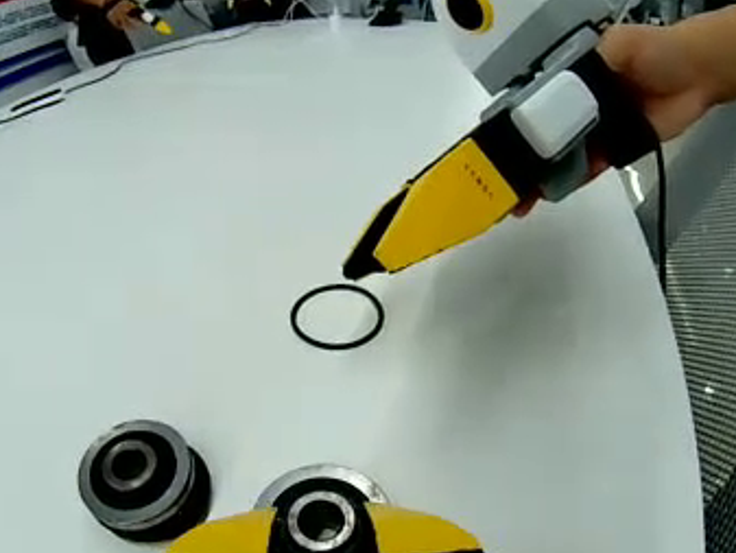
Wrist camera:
As the crow flies, the surface at (136, 40) to the metal wheel at (322, 525) is one hundred fifty-four centimetres.
The distance from the camera to the metal wheel at (322, 525) is thirteen centimetres.
The surface at (479, 252) is at a depth of twenty-six centimetres.
Seen from the camera, the surface at (324, 444) lies at a depth of sixteen centimetres.
